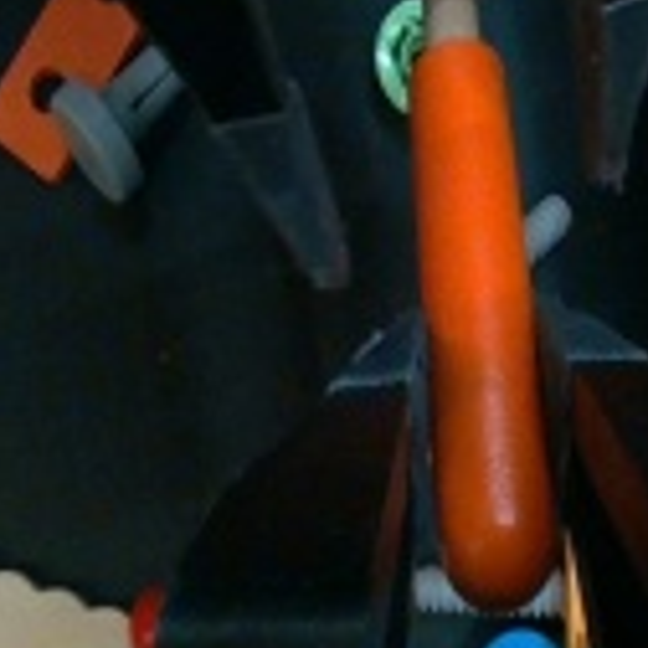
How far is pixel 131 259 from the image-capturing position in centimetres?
27.6

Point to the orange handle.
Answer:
[480,290]

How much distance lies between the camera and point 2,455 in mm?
269

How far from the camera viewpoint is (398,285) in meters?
0.269

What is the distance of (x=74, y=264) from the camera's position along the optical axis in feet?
0.909

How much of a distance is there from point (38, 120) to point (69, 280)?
41 mm

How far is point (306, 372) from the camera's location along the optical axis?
0.875 ft

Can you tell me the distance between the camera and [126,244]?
0.908 feet

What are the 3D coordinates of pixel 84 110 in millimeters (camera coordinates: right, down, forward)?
(-70, -48, 251)

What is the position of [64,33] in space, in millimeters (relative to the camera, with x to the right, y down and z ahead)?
(-87, -74, 283)

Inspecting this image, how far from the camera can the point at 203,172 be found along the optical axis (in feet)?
0.915

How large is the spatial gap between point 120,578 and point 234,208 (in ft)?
0.307

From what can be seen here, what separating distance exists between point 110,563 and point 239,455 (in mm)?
45

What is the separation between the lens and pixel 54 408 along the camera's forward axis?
0.886 ft

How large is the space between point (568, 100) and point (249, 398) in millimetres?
133
